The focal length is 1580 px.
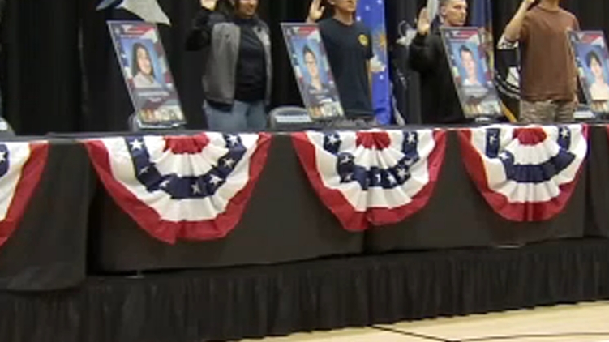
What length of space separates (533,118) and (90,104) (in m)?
3.94

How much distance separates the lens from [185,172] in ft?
23.5

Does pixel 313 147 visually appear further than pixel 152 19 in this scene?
No

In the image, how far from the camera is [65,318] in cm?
690

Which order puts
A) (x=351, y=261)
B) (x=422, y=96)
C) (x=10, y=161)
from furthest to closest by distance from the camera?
1. (x=422, y=96)
2. (x=351, y=261)
3. (x=10, y=161)

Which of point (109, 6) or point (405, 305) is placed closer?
point (405, 305)

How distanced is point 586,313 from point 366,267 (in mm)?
1310

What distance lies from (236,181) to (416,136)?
1.11 metres

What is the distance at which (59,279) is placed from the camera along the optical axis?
6.83 metres

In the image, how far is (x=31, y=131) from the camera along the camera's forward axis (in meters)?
11.7

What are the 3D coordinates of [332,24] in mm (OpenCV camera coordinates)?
(161, -831, 8977)

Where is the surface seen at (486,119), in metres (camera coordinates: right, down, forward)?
(1.03, -0.29, 8.95)

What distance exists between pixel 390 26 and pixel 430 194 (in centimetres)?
572

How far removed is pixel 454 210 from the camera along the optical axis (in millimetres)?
8175

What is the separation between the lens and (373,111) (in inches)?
369

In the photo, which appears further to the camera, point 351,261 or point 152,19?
point 152,19

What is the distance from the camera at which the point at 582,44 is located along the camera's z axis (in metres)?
9.38

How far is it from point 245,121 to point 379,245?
1.48 m

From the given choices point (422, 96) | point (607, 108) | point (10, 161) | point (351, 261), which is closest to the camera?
point (10, 161)

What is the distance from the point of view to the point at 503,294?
27.6ft

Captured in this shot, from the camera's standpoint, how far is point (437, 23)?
1043 cm

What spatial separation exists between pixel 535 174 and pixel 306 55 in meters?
1.37

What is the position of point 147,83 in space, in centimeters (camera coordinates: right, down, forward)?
(-78, -43, 779)
